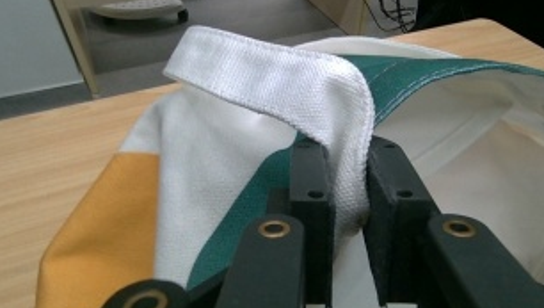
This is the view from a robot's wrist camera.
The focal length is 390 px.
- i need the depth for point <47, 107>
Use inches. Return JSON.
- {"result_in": 54.6}
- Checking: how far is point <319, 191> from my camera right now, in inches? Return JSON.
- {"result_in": 3.2}
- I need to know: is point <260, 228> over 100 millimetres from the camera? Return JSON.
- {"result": false}
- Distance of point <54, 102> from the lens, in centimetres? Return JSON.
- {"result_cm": 140.2}
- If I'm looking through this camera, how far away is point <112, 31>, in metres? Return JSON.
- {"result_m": 1.819}
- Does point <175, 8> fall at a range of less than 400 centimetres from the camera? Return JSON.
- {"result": true}
